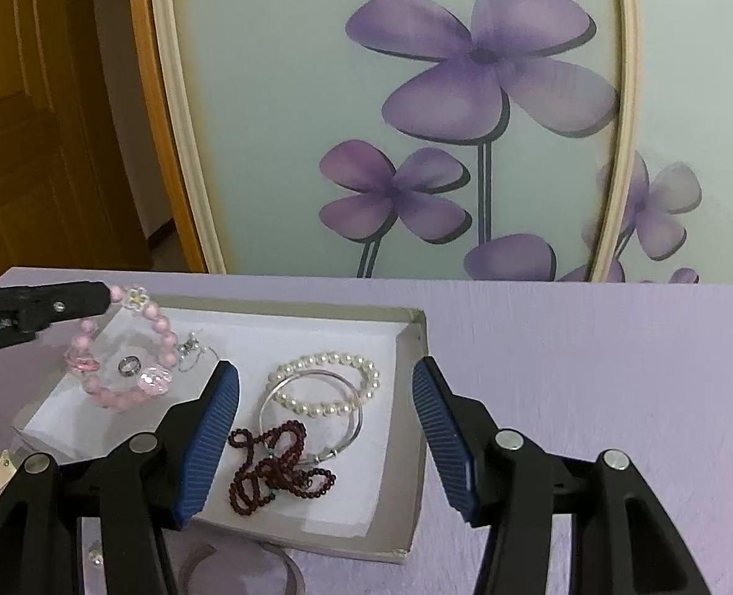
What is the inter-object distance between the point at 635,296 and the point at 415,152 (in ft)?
1.406

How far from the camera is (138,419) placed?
0.784ft

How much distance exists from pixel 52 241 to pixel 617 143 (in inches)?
72.62

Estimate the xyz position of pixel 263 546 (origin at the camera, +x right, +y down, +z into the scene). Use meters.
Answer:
(-0.052, 0.138, 0.172)

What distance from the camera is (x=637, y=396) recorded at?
0.774ft

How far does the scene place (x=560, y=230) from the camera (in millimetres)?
668

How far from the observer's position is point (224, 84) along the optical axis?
1.860 ft

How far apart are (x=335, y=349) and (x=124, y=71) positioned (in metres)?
2.107

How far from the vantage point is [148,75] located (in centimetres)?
53.0

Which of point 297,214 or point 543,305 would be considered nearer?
point 543,305

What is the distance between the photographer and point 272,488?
0.201 m

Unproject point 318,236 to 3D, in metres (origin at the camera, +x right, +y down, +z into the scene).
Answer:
(-0.092, -0.119, 0.736)

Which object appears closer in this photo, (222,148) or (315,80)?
(315,80)

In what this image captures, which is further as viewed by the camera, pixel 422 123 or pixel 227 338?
pixel 422 123

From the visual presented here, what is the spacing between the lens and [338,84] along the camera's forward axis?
1.832 ft

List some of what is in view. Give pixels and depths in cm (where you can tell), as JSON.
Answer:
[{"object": "pearl bracelet", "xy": [328, 386]}, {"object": "tray", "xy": [414, 426]}, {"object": "flowered wardrobe door", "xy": [451, 82], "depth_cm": 53.8}, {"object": "ring", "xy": [130, 366]}, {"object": "lilac table", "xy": [607, 426], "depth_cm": 22.0}, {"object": "open silver cuff", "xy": [243, 592], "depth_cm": 15.0}]

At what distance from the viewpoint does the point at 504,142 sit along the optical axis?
1.927ft

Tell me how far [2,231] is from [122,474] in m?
1.530
